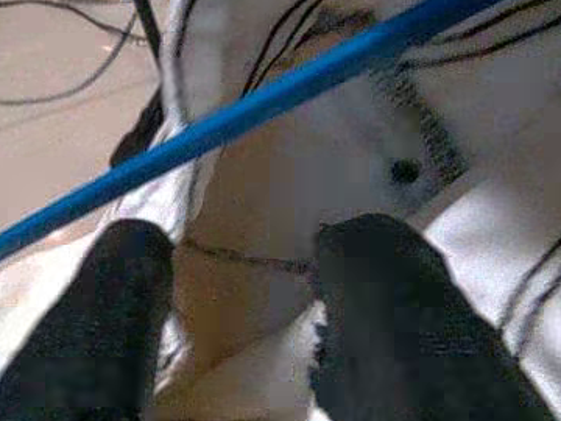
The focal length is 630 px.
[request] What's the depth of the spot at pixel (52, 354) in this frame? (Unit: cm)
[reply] 6.4 centimetres
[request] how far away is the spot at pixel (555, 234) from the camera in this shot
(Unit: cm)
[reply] 11.9 centimetres
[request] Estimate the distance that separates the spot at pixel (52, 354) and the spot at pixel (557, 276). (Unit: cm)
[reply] 8.8 centimetres
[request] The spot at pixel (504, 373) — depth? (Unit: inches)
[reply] 2.6 inches
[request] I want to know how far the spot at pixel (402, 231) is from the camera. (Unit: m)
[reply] 0.088 metres
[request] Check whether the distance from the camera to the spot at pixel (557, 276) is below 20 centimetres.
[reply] Yes
